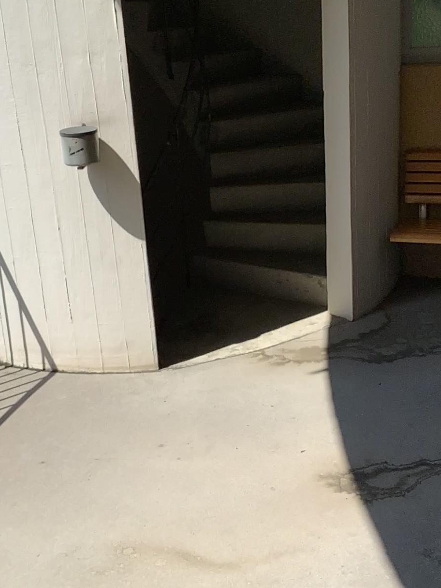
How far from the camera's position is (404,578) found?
90.7 inches

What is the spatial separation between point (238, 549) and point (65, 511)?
622 mm

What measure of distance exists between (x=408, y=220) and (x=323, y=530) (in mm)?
2491

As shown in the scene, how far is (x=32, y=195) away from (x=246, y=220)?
5.53 feet

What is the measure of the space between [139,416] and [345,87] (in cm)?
182

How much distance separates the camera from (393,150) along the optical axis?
436 cm

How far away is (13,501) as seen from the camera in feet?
9.16

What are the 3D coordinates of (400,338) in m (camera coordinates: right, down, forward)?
(0.88, 0.22, 3.84)

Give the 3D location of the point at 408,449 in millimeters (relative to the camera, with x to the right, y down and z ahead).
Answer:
(694, 572, 2923)

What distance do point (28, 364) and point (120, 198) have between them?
0.97 m

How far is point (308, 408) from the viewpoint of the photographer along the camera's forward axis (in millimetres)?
3276

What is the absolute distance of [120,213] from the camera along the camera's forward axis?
136 inches

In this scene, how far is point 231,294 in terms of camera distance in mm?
4555

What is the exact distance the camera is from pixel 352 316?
13.4 ft

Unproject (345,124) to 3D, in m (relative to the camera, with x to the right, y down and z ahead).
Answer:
(0.61, -0.83, 3.78)

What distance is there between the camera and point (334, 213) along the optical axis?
393 centimetres

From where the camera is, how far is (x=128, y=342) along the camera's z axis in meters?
3.67

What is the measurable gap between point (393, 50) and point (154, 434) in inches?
94.7
